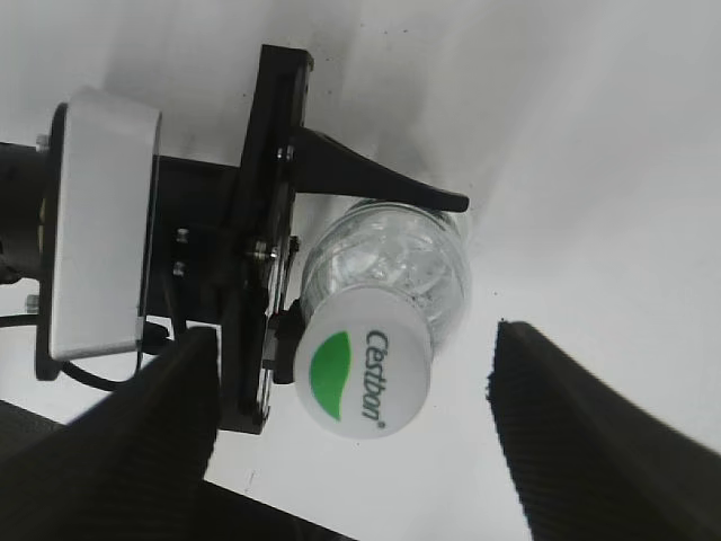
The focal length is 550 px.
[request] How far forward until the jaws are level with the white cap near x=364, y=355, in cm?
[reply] About 0.7 cm.
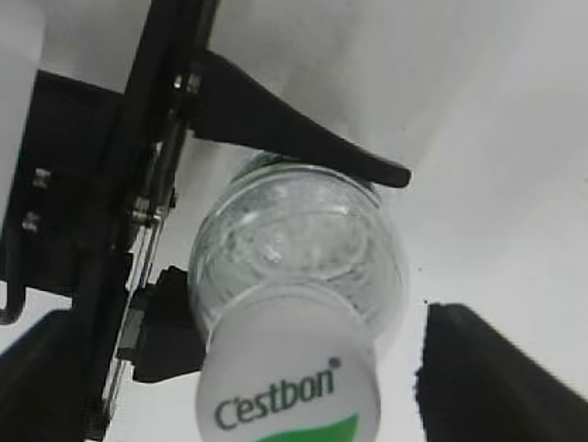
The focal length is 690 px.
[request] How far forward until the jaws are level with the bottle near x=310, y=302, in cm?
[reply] About 0.8 cm.
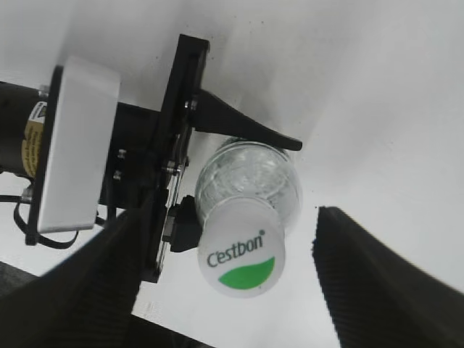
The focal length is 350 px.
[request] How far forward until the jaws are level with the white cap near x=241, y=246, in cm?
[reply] About 0.7 cm.
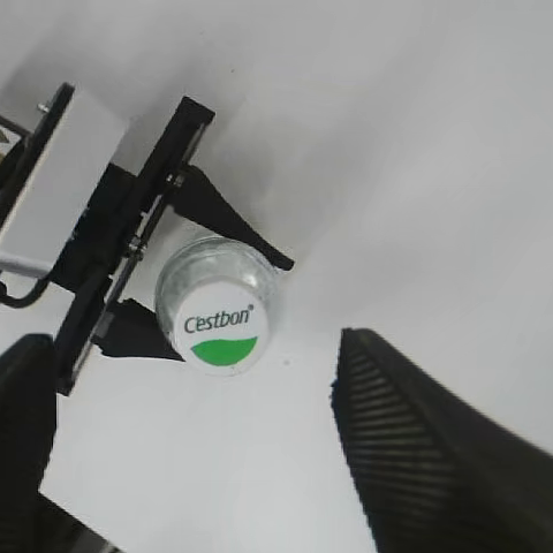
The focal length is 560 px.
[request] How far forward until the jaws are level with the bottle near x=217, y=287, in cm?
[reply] About 7.4 cm.
